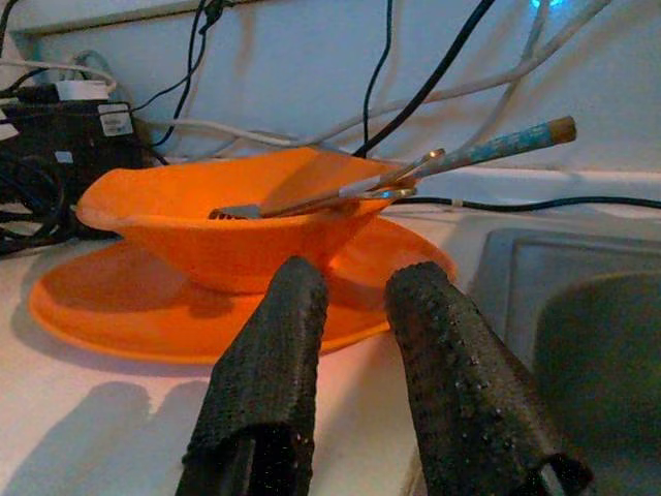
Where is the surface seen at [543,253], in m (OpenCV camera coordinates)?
(0.149, 0.007, 0.281)

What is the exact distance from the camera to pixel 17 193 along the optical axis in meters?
0.387

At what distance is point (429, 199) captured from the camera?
0.382 metres

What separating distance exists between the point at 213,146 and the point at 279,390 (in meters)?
0.460

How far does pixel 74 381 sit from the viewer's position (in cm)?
17.4

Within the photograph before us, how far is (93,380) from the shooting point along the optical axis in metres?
0.174

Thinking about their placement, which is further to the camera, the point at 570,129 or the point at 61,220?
the point at 61,220

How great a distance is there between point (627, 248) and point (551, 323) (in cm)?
11.1

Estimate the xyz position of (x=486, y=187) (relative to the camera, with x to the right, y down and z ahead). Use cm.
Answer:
(14.5, -5.1, 37.2)

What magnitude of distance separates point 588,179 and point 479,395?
351 millimetres

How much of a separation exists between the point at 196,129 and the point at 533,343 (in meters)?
0.426

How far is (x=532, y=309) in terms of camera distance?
0.726 ft

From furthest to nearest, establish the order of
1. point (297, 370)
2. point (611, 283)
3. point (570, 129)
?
1. point (611, 283)
2. point (570, 129)
3. point (297, 370)

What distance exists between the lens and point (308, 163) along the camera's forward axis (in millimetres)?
323

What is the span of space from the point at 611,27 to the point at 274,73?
290 mm

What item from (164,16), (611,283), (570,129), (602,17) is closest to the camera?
(570,129)

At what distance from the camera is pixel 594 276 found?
0.254 metres

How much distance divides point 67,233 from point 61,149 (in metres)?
0.153

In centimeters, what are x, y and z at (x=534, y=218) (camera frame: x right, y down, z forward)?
(17.4, -2.1, 34.5)

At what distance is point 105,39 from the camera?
0.514 m

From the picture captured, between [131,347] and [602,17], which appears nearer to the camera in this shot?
[131,347]

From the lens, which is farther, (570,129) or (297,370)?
(570,129)

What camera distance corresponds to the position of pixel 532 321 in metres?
0.210
